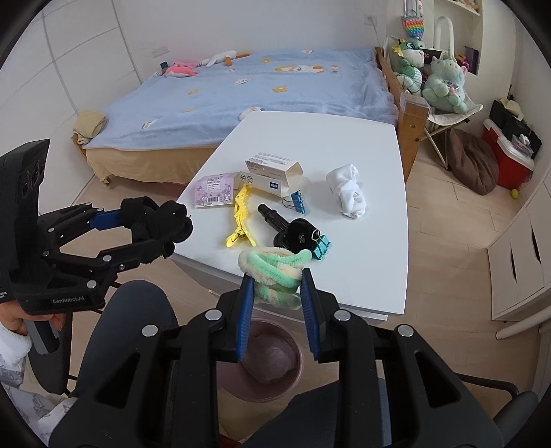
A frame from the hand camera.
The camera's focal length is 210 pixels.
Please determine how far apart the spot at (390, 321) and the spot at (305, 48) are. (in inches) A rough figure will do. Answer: They're about 65 inches apart.
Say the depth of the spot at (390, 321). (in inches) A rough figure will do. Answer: 22 inches.
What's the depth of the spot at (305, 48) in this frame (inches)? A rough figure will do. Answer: That's 43 inches.
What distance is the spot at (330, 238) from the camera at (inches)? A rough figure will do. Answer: Its depth is about 10 inches.
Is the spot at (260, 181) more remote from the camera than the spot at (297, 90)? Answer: no
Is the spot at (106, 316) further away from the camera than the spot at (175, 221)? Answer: yes
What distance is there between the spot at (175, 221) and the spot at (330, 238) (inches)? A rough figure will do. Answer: That's roughly 7 inches.
